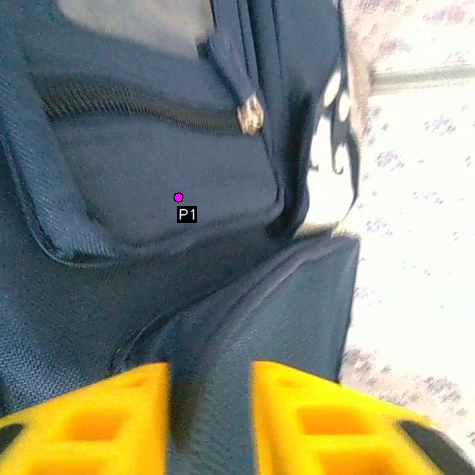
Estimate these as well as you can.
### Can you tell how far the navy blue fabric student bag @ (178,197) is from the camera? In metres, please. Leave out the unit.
0.132

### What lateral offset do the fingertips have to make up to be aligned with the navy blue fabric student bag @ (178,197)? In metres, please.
left 0.010

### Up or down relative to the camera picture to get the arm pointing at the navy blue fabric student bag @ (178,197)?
up

